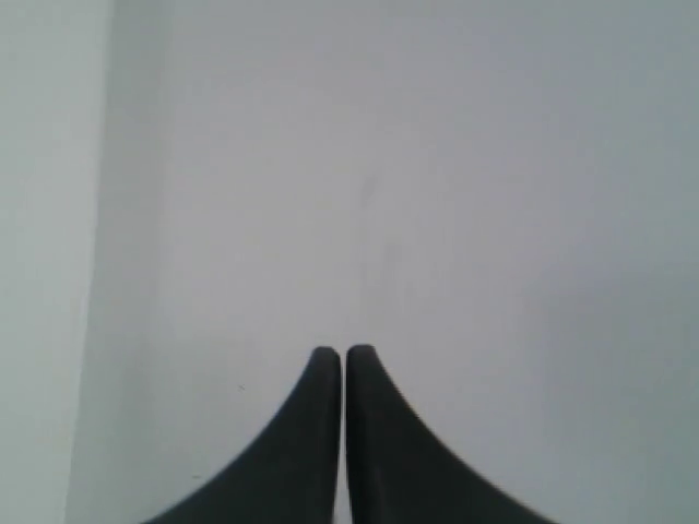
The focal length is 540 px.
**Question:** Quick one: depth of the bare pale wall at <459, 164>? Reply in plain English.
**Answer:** 21.7 in, roughly.

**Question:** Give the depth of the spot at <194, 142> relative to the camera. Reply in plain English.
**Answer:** Its depth is about 24.2 in.

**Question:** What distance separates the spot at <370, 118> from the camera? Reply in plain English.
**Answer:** Roughly 22.8 in from the viewpoint.

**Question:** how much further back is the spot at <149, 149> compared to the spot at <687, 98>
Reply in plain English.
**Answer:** 4.1 in more distance.

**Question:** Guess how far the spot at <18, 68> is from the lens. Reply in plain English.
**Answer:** It's 22.9 in away.

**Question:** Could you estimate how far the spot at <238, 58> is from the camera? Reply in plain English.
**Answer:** The spot at <238, 58> sits about 24.6 in away.

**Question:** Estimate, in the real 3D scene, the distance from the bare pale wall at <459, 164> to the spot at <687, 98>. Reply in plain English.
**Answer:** I'd say 8.7 in.

